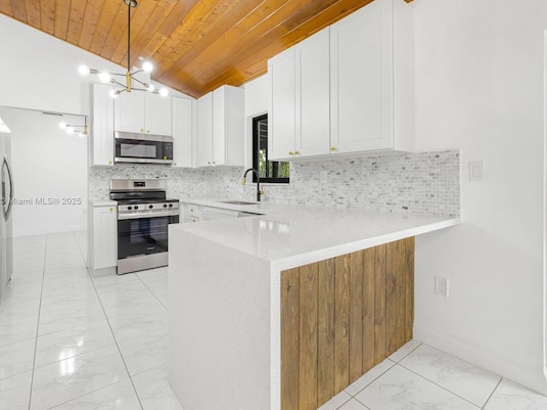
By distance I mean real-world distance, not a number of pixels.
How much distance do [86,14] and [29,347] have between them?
340 cm

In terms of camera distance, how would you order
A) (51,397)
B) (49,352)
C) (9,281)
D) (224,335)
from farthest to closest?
(9,281)
(49,352)
(51,397)
(224,335)

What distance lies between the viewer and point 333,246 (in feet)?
3.62

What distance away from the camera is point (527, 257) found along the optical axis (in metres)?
1.63

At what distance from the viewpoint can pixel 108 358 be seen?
197 centimetres

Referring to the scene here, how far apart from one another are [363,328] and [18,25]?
5.22 metres

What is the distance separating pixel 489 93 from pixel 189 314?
6.75ft

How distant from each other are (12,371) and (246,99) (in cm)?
337

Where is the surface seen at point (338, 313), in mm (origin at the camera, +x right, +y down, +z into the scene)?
(335, 554, 1540)

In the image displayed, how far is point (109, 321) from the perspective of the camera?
2490 millimetres

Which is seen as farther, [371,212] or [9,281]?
[9,281]

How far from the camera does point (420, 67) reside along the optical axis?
2.02 metres

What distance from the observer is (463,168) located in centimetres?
186

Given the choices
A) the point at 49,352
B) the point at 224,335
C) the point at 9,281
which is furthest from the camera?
the point at 9,281

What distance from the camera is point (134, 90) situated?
392cm

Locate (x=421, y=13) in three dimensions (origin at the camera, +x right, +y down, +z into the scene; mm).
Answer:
(1002, -1294, 2001)

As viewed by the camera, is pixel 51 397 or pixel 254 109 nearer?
pixel 51 397

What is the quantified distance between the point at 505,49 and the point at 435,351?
189 cm

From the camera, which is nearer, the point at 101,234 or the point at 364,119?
the point at 364,119

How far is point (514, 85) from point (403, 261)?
121 cm

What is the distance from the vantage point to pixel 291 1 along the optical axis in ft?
7.54

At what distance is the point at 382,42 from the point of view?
6.19ft

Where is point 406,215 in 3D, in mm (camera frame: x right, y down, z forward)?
(914, 69, 2055)
